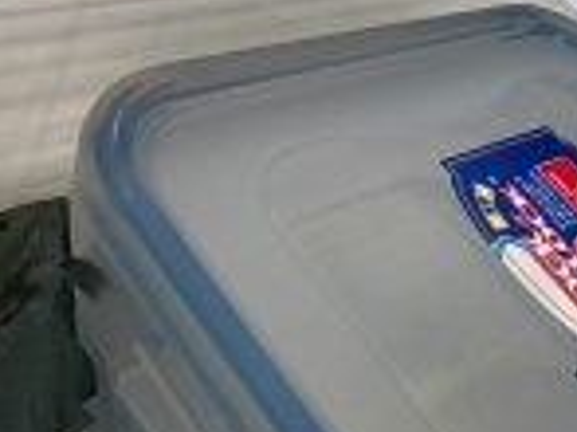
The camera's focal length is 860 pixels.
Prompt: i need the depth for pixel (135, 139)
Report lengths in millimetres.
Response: 91mm.

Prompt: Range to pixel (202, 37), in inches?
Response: I'd say 8in.

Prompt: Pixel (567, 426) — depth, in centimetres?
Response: I'd estimate 10cm.

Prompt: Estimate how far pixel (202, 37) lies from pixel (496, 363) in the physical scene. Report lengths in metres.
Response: That's roughly 0.13m.

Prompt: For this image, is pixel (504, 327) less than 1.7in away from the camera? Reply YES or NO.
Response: NO

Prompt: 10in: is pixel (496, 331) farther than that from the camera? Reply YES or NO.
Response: NO

